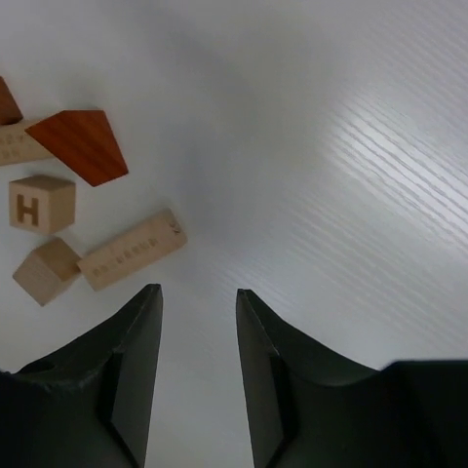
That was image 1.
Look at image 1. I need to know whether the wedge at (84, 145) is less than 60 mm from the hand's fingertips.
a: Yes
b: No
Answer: b
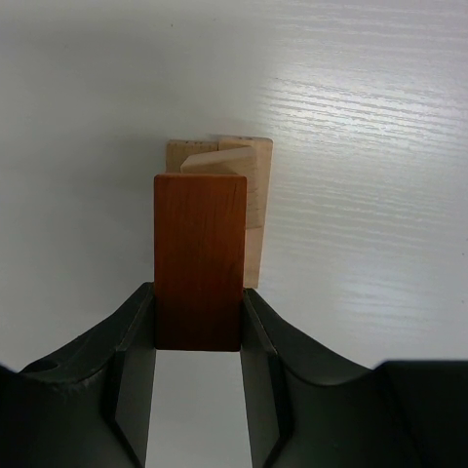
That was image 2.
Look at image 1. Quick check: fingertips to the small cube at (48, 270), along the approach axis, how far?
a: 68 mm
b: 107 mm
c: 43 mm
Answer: a
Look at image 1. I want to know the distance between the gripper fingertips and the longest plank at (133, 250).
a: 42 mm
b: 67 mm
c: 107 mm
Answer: c
